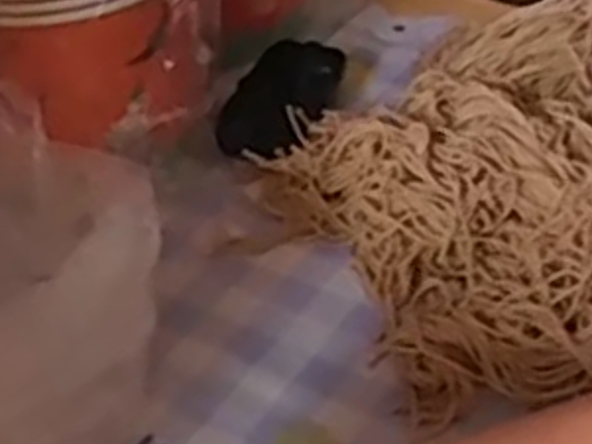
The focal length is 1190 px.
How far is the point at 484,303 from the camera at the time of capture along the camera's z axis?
1.886 feet

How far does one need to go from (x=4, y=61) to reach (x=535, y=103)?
284 millimetres

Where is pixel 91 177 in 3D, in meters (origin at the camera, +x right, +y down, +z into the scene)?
(-0.104, -0.022, 0.599)

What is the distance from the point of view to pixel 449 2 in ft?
2.893

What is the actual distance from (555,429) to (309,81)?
479 mm

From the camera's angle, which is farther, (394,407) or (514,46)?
(514,46)

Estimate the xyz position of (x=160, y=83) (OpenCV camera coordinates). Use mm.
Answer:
(-73, -75, 637)

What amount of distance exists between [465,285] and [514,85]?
12.9cm

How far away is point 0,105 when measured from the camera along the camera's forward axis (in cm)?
55.9

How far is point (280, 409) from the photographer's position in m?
0.561

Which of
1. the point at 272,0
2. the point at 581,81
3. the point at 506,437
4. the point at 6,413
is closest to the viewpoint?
the point at 506,437

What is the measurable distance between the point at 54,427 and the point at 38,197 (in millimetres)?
135

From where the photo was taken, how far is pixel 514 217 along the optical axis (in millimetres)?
609

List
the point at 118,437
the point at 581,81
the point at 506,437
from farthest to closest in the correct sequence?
the point at 581,81
the point at 118,437
the point at 506,437

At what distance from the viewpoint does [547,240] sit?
1.963 feet

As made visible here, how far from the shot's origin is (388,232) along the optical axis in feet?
2.019

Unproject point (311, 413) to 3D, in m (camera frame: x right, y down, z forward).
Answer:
(0.007, 0.088, 0.560)

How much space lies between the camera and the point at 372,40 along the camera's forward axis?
82.9 cm

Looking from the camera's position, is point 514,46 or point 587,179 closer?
point 587,179

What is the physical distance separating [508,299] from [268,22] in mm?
294

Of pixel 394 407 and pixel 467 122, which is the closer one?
pixel 394 407

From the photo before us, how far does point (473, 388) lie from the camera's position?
0.542 m

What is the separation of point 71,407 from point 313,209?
0.656ft
